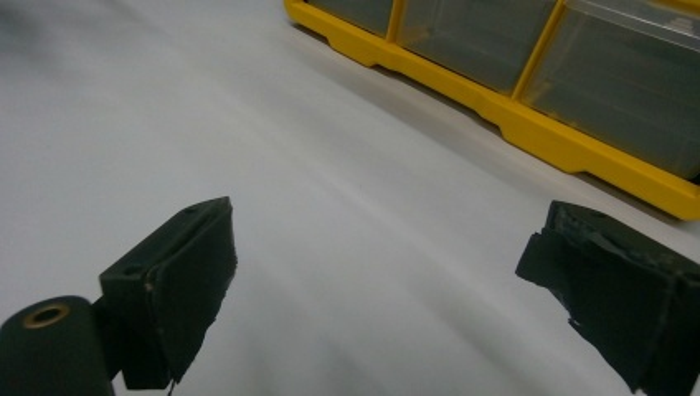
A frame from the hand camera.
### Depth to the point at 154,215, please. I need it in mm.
The depth is 177 millimetres.

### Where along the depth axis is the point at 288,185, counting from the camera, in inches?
Its depth is about 8.0 inches.

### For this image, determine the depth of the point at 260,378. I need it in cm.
12.9 centimetres, roughly.

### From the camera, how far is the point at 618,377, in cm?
Somewhere near 14.6 centimetres.

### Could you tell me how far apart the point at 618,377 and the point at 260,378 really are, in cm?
About 14.3 centimetres apart.

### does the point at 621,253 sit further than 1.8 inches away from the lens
yes

